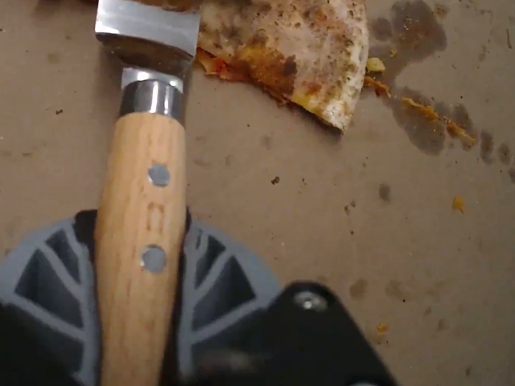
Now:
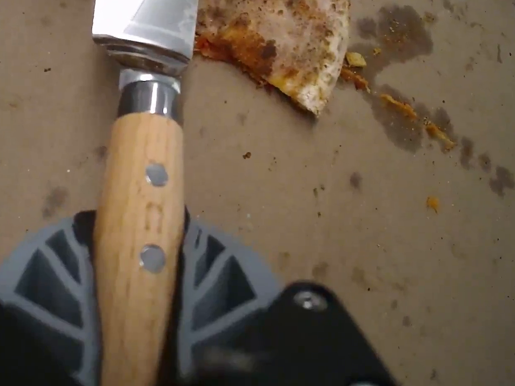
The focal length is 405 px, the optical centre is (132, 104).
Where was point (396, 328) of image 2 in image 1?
[431, 334]
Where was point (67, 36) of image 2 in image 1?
[76, 71]
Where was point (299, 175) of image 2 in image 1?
[328, 193]
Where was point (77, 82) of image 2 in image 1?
[93, 120]
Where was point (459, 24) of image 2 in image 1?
[469, 14]
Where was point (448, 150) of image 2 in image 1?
[469, 147]
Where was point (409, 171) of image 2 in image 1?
[434, 174]
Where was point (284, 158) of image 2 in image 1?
[312, 177]
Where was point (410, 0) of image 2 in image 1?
out of view
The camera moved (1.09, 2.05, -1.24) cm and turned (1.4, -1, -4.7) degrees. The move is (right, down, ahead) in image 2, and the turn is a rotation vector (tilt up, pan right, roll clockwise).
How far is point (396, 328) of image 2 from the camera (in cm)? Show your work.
In image 1: (431, 334)
Lens distortion: too large to triangulate
Depth ~ 19.5 cm
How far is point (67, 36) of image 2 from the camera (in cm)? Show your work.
In image 1: (76, 71)
Lens distortion: small
Corrected for the turn = (76, 71) rotated by (-1.4, 1, 4.7) degrees = (86, 77)
Shift in y = 77 - 36 = 41 px
Pixels from centre = 77 - 104 = -27 px
Depth = (focal length * move down - pixels from centre * move ahead) / shift = (405 * 2.05 - (-27) * (-1.24)) / 41 = (830.25 - 33.48) / 41 = 796.77 / 41 = 19.4 cm
